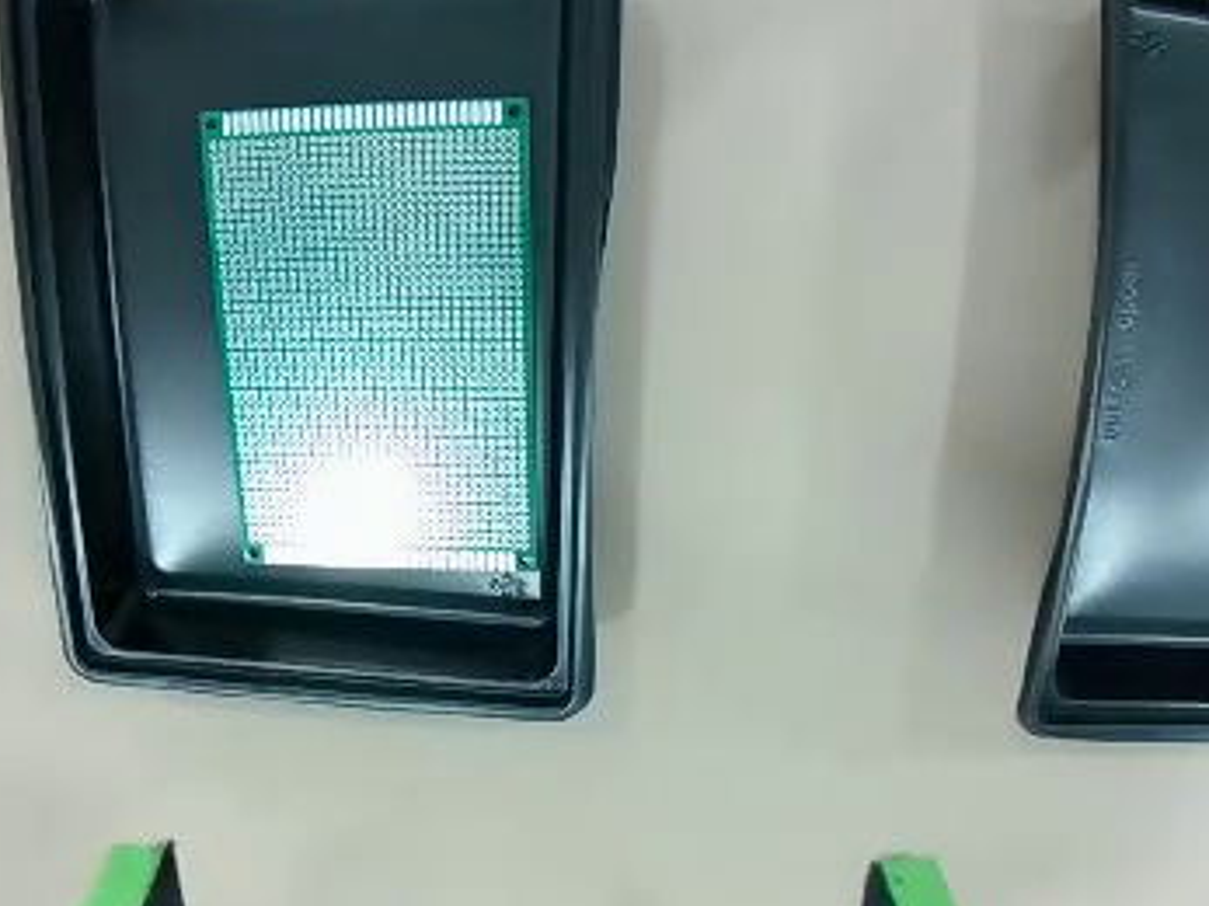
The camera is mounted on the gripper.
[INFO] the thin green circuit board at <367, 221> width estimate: 7.8 cm
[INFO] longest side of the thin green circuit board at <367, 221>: 11.9 cm
